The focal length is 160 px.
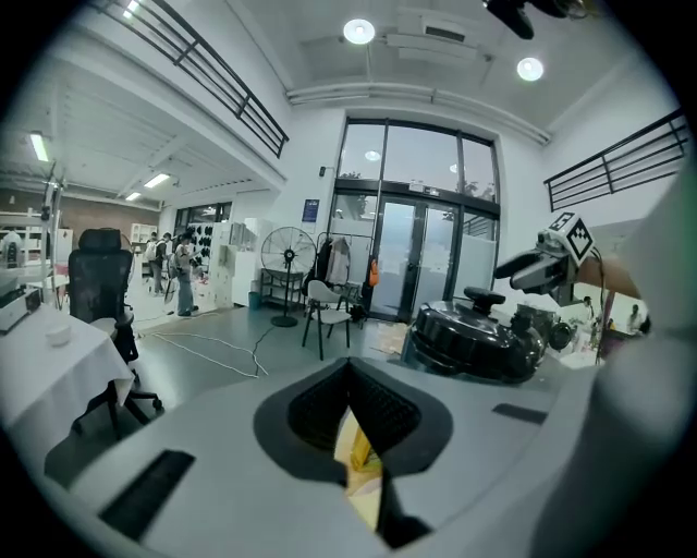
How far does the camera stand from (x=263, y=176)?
7.998 ft

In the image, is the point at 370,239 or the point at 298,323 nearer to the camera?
the point at 298,323

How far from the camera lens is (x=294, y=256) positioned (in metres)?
2.337

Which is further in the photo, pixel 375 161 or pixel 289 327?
pixel 375 161

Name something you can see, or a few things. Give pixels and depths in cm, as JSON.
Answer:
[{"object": "cooker", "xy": [475, 342], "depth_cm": 18.9}]

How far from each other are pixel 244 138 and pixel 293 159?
4.631 feet

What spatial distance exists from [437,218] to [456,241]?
594mm

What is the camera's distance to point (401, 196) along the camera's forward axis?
116.93 inches

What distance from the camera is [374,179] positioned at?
3049 mm

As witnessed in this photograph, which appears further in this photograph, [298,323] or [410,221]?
[410,221]

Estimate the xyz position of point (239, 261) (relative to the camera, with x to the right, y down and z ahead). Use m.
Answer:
(-2.043, -0.313, 2.781)

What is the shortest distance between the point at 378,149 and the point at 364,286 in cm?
294.4

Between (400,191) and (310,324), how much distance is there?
2.933 metres

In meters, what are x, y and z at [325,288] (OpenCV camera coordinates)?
(-0.281, 0.136, 2.069)

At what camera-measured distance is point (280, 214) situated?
10.144 ft

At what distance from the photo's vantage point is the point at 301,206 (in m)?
3.012

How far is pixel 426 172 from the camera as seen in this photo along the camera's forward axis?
9.456 feet

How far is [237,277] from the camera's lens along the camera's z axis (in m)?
2.803
